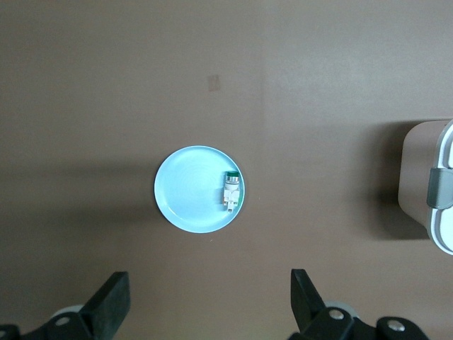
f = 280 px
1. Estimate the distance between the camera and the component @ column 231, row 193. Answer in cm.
54.5
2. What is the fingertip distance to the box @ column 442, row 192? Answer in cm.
42.4
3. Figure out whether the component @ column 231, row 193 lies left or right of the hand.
right
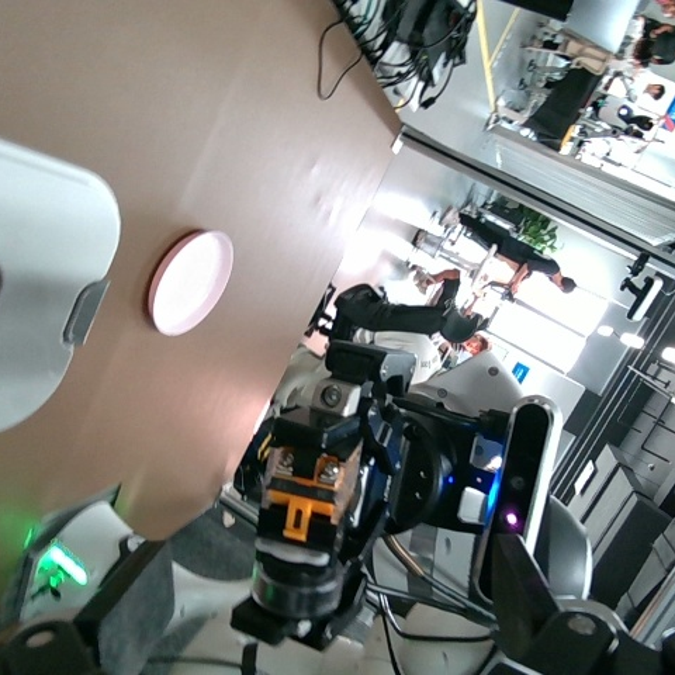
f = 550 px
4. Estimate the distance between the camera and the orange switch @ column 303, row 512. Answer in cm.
21.4
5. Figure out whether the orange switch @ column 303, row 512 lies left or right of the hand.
left
